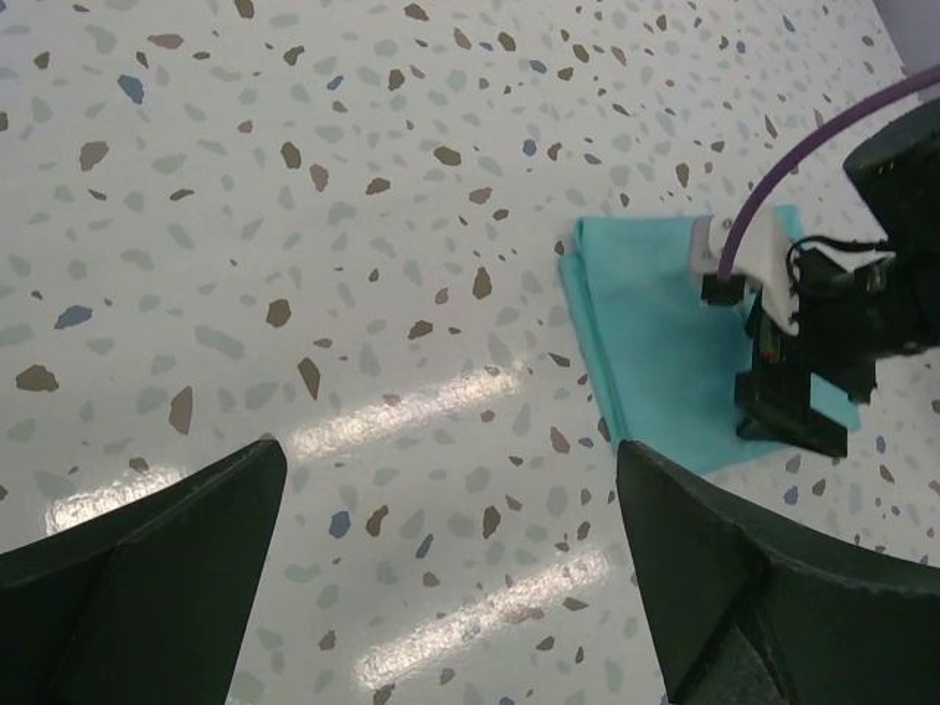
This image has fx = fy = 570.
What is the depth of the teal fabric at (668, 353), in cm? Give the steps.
Physical size ≈ 20.6 cm
Edge pixels: (626, 219), (705, 471)
Size in pixels = sqrt((705 - 626)^2 + (471 - 219)^2) = 264 px
Distance from the camera = focal length * physical size / size in pixels = 570 * 20.6 / 264 = 44.5 cm
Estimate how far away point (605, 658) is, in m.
0.374
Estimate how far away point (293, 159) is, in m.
0.386
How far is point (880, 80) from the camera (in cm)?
64.4
